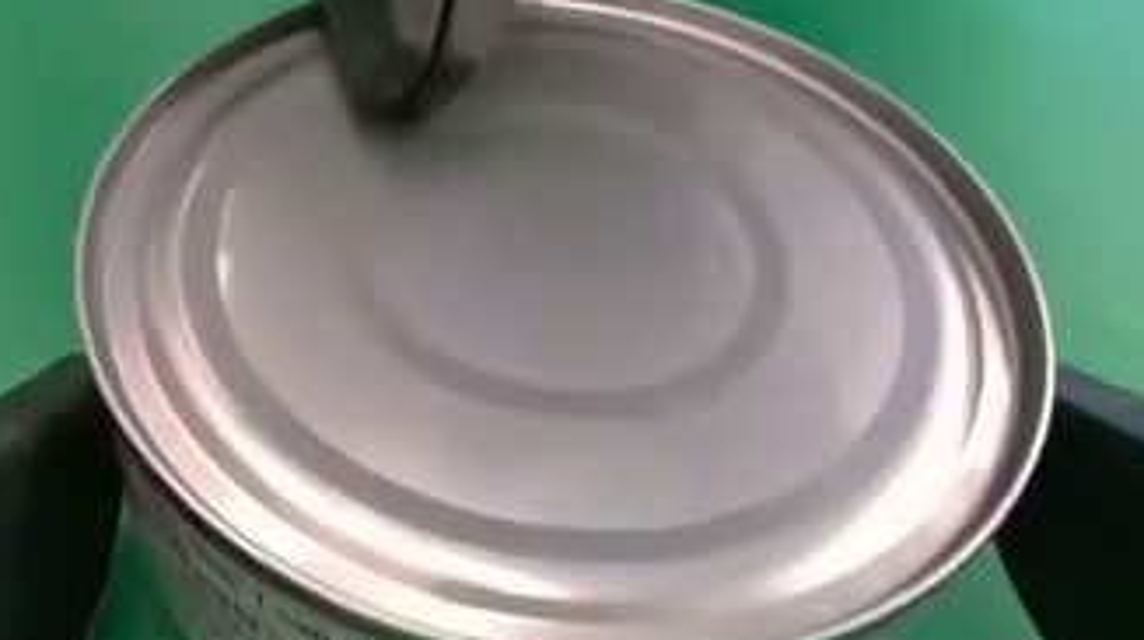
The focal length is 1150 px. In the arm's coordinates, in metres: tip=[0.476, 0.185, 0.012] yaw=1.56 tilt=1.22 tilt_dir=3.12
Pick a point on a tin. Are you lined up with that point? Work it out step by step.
Tin: at (558, 330)
Going straight down, the gripper lands at: (554, 401)
Gap right in the image ≈ -0.002 m
Gap up in the image ≈ -0.003 m
Image right, in the arm's axes = (cos(yaw), sin(yaw)) = (cos(1.56), sin(1.56)) = (0.011, 1.000)
Image up, in the arm's axes = (-sin(yaw), cos(yaw)) = (-1.000, 0.011)
Move = gap right * image right + gap up * image up = -0.002 * (0.011, 1.000) + (-0.003) * (-1.000, 0.011) = (0.003, -0.002) m
Goal = tip + move = (0.476, 0.185) + (0.003, -0.002) = (0.479, 0.183) m
Length of the move = sqrt(0.003^2 + (-0.002)^2) = 0.004 m
Lined up (within 0.02 m)? 0.004 < 0.02, so yes
